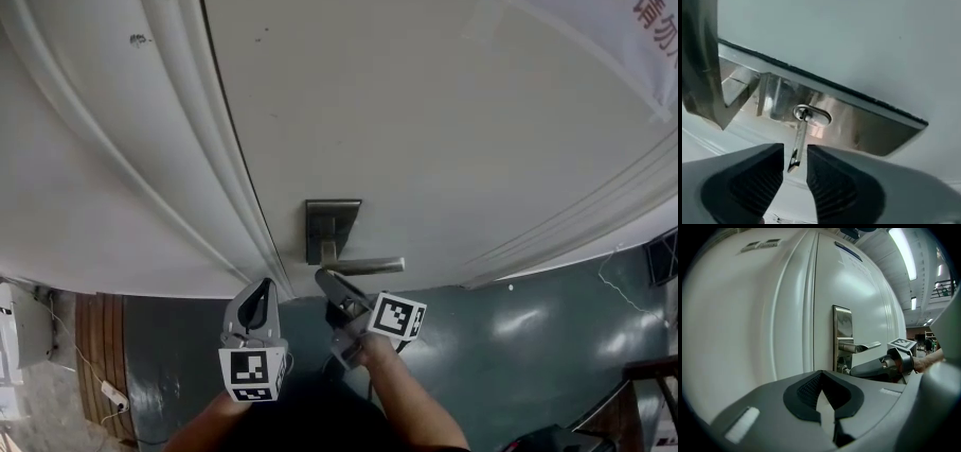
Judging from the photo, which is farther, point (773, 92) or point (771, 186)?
point (773, 92)

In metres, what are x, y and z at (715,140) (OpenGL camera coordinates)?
(-0.189, -0.064, -0.205)

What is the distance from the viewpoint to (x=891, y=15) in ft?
0.21

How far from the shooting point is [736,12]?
0.211ft

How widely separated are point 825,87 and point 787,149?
120 millimetres

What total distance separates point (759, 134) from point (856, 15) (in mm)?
183

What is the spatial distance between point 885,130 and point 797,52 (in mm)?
114

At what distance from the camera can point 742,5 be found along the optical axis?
0.06m

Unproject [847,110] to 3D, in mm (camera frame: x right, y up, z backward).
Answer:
(25, 1, -132)

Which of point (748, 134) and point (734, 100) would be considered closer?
point (734, 100)

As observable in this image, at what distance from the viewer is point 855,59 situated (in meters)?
0.09

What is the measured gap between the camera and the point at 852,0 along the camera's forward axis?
0.06m

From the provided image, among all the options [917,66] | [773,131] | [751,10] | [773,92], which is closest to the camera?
[751,10]

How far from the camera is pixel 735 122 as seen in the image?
0.17m

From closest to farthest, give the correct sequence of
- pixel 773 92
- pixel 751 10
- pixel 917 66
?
pixel 751 10 < pixel 917 66 < pixel 773 92

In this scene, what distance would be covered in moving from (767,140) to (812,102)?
107mm

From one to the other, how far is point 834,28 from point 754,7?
5.7 centimetres

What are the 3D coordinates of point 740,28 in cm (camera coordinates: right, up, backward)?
(-5.9, 5.9, -7.3)

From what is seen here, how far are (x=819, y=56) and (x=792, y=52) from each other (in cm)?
2.0

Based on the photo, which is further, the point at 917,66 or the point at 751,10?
the point at 917,66

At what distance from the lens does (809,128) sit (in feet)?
0.49

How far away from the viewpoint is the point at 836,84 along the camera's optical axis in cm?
10.1

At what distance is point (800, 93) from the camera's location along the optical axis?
0.394ft
